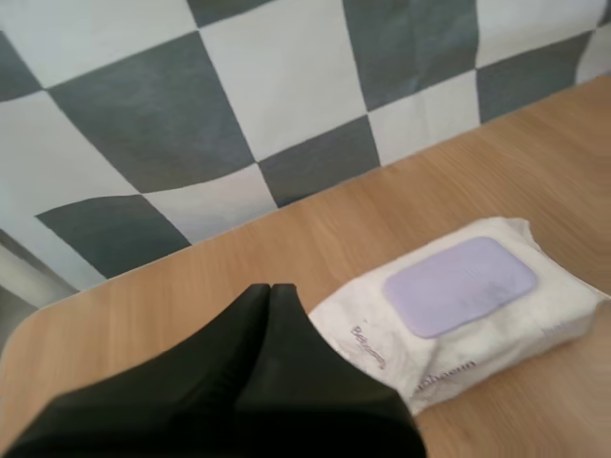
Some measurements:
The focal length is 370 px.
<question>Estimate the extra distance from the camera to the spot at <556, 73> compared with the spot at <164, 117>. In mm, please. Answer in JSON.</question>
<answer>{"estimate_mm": 108}</answer>
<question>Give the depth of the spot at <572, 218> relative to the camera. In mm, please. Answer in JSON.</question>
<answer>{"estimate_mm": 392}</answer>
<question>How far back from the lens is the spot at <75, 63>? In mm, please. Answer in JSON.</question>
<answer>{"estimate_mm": 345}</answer>
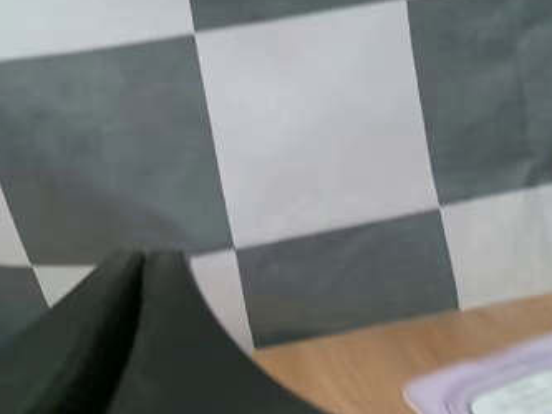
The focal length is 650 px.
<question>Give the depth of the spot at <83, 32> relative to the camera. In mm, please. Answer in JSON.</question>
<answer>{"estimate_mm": 423}</answer>
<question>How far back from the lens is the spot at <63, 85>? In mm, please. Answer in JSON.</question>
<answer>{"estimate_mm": 428}</answer>
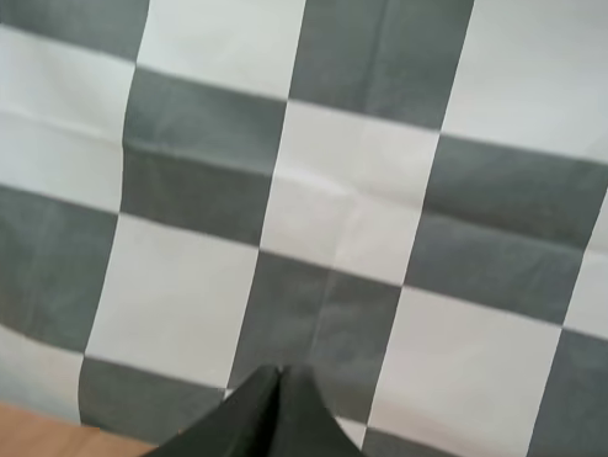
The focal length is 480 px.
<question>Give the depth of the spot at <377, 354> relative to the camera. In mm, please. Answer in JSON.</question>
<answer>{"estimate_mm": 482}</answer>
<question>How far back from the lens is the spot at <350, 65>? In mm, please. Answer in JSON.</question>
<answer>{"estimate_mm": 467}</answer>
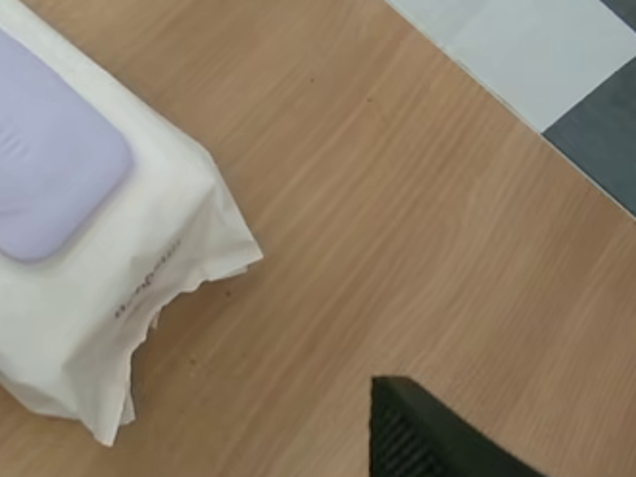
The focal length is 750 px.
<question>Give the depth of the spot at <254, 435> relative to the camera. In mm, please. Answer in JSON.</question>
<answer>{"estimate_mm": 336}</answer>
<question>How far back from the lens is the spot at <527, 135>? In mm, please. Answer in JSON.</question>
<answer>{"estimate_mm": 449}</answer>
